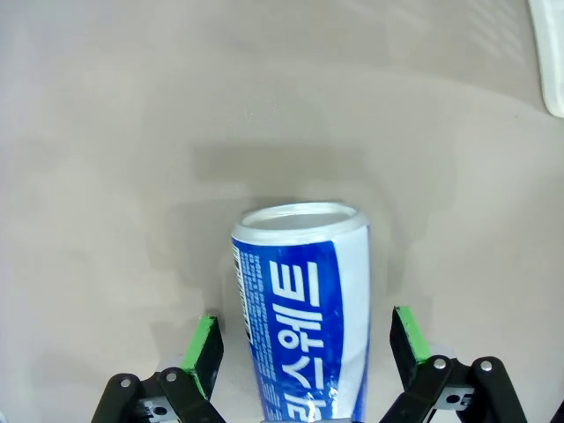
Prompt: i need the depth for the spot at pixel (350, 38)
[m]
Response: Somewhere near 0.122m.

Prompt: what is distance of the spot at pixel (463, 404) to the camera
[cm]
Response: It's about 8.0cm away.

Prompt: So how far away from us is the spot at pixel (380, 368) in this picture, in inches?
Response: 6.2in, roughly.

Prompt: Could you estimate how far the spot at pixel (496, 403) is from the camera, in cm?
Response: 6.2cm from the camera.

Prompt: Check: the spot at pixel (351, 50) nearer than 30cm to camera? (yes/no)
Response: Yes.

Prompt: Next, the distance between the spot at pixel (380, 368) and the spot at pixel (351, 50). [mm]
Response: Around 161mm, point to point.

